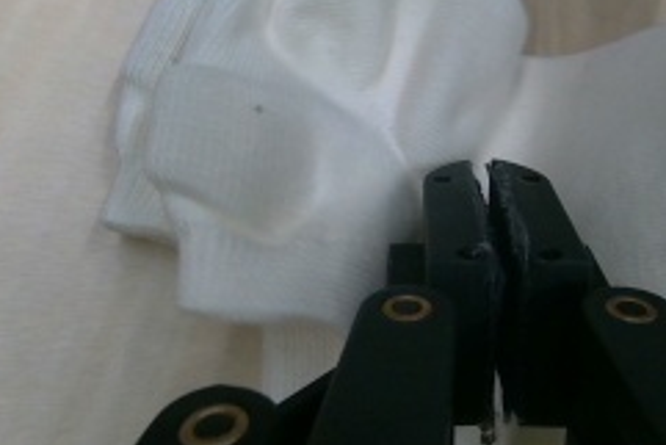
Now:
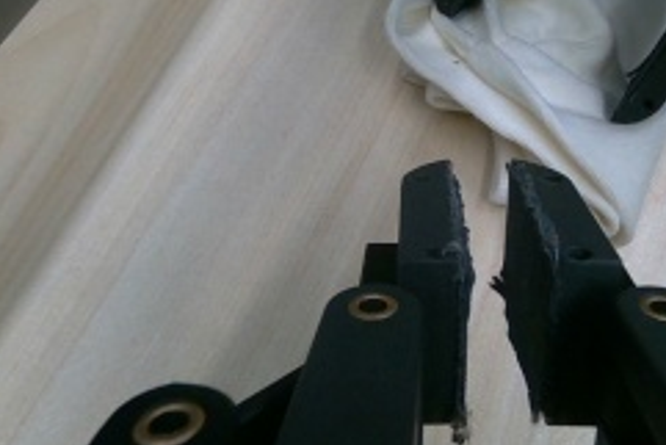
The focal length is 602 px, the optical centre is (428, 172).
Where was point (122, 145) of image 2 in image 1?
out of view
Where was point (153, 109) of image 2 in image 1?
out of view
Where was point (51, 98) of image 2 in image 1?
out of view
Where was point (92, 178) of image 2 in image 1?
out of view
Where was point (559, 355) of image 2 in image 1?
on the gripper
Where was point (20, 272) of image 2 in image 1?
out of view
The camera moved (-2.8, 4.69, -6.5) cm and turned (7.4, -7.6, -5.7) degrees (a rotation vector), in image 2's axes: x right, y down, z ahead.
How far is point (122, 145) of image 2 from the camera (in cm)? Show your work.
Match in image 1: out of view, so can't triangulate
Depth by eye ≈ 15.5 cm
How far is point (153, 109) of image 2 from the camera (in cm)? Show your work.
Match in image 1: out of view, so can't triangulate
Depth by eye ≈ 16.1 cm
